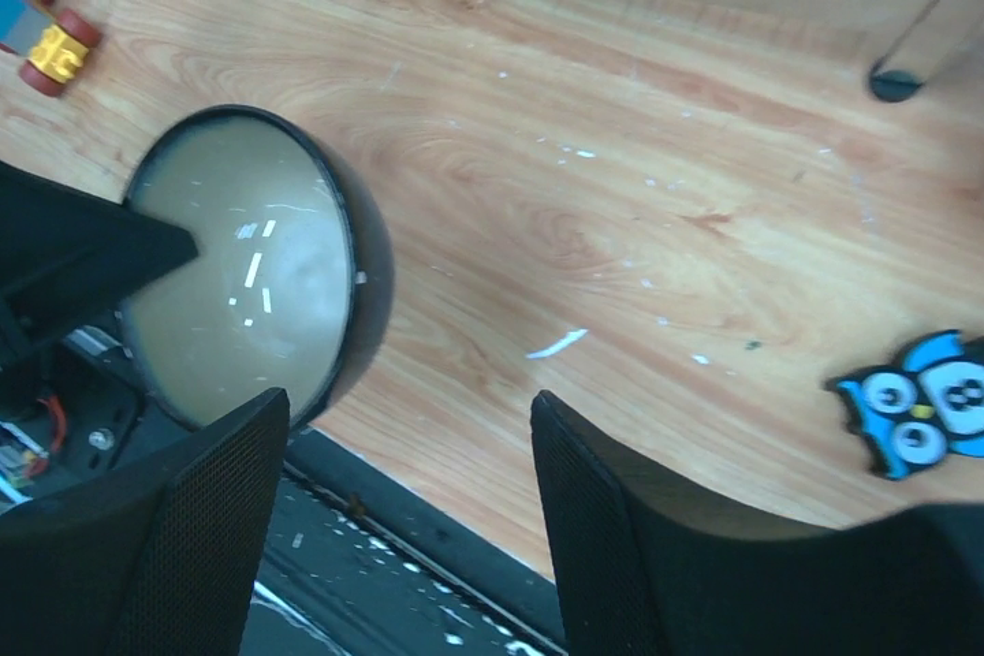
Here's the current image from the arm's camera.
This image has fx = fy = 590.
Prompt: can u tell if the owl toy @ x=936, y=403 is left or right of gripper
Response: Right, no doubt.

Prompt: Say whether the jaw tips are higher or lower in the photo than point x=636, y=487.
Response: The jaw tips are higher in the photo.

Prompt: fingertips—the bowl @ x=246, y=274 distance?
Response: The gap is 14.3 centimeters.

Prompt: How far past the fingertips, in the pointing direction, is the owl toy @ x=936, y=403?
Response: 5.4 centimeters in the pointing direction.

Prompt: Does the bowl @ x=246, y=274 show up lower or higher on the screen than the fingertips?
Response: In the shot, the bowl @ x=246, y=274 appears higher than the fingertips.

